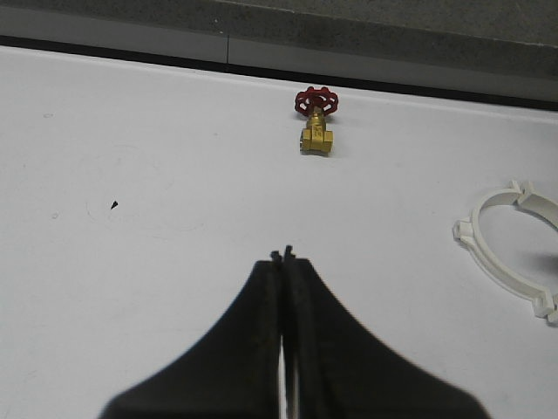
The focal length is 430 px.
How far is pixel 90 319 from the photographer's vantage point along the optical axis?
340 mm

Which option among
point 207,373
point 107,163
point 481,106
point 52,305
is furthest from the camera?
point 481,106

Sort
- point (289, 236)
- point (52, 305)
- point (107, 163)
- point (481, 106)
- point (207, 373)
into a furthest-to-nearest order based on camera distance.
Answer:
1. point (481, 106)
2. point (107, 163)
3. point (289, 236)
4. point (52, 305)
5. point (207, 373)

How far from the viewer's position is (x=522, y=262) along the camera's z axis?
42.5 centimetres

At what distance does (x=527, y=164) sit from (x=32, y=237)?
0.538m

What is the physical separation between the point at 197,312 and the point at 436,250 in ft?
0.775

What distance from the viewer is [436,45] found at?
516mm

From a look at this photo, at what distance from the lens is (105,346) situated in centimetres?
32.9

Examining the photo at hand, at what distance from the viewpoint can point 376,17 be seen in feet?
1.651

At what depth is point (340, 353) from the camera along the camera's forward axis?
0.240 feet

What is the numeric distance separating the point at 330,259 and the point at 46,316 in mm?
242

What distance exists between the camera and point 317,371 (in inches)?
2.71

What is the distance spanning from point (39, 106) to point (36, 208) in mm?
148

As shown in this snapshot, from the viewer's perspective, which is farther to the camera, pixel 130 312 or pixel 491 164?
pixel 491 164

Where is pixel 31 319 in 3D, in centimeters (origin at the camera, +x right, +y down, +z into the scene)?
(-19.3, 10.0, 33.5)

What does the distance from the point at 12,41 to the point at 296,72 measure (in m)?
0.366

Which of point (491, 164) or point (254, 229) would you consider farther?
point (491, 164)

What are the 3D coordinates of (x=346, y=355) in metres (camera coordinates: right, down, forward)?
(0.011, 0.028, 0.072)

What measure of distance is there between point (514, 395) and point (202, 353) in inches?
14.12

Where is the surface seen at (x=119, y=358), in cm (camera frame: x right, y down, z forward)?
(-12.1, 12.7, 32.5)

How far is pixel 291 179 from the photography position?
1.512 ft

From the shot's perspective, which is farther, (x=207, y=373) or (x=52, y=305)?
(x=52, y=305)

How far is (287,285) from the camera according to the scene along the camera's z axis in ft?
0.355
